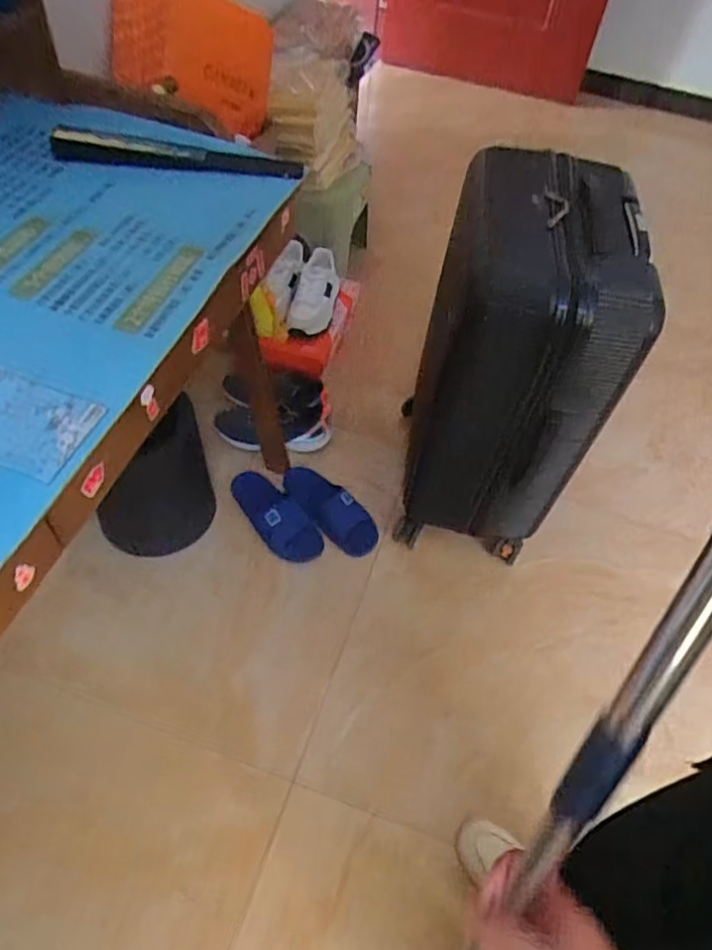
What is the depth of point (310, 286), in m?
1.520
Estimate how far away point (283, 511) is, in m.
1.379
